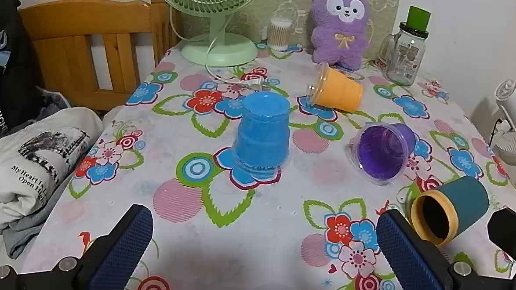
Is the purple cup @ [384, 150] a place that the wooden headboard @ [93, 43] reaches by moving closer to the camera or farther from the camera?
Closer
Compared with the cotton swab jar, is the purple cup @ [384, 150] farther from the camera or closer to it?
Closer
If the gripper fingers can only open to 6 inches, is the blue cup @ [263, 134] too wide to fit between them?
No
The purple cup @ [384, 150] is the destination. Which way should the wooden headboard @ [93, 43] be pushed: left or right?
Right
